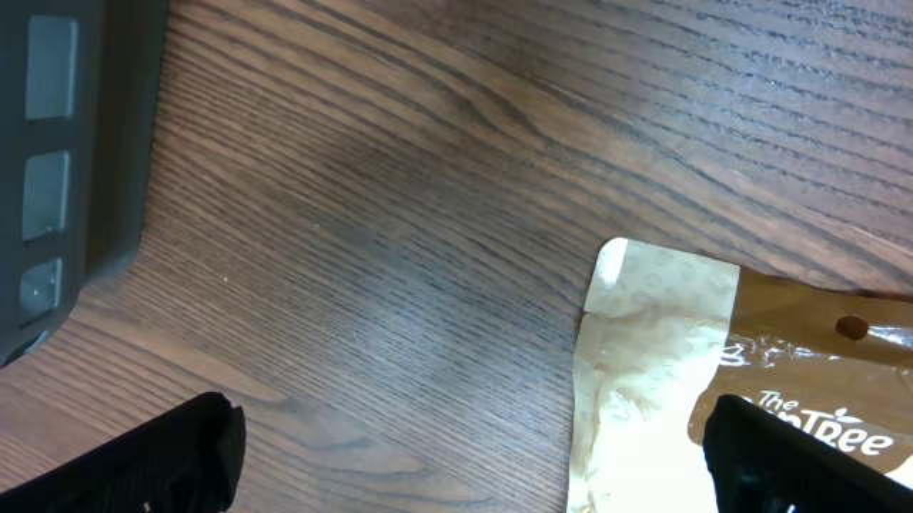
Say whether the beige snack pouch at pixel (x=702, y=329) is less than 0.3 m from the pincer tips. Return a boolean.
true
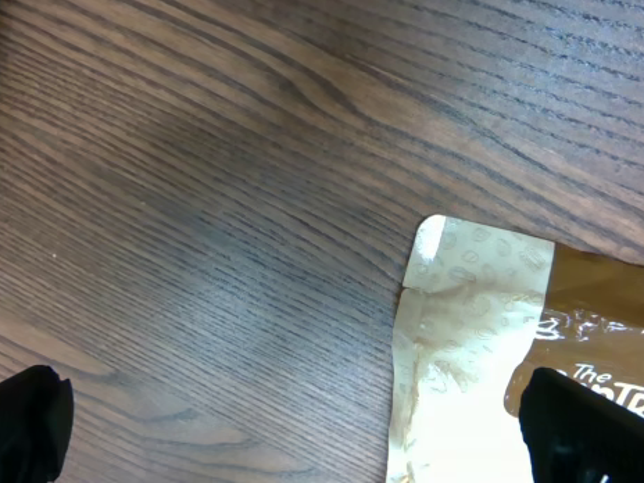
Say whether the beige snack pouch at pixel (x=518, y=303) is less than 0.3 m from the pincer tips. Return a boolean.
true
